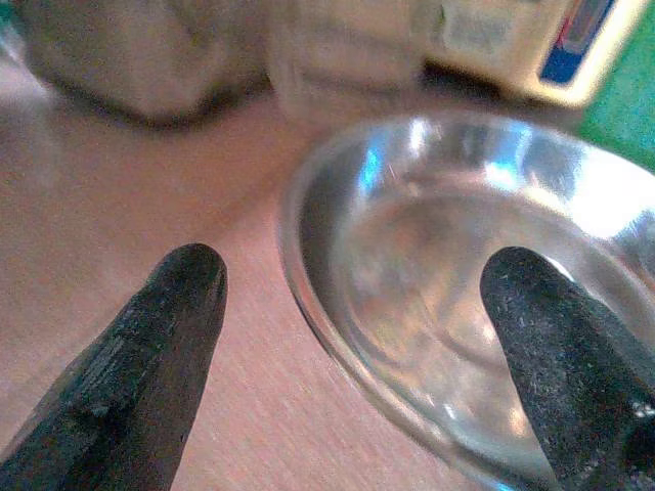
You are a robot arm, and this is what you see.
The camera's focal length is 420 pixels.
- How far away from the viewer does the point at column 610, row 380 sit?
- approximately 0.062 m
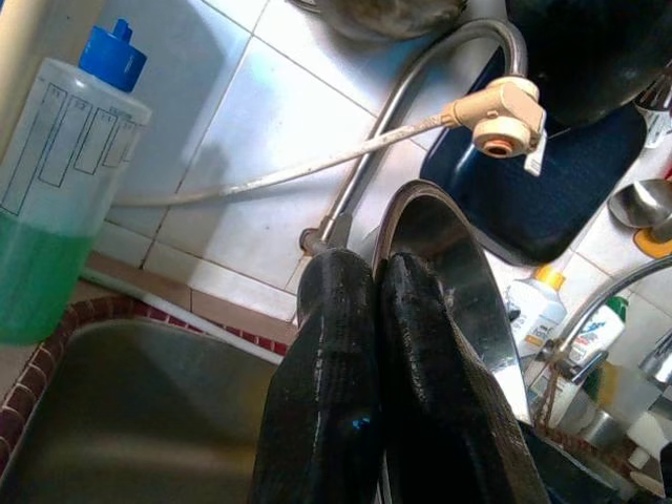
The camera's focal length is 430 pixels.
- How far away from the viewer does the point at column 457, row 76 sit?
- approximately 0.494 m
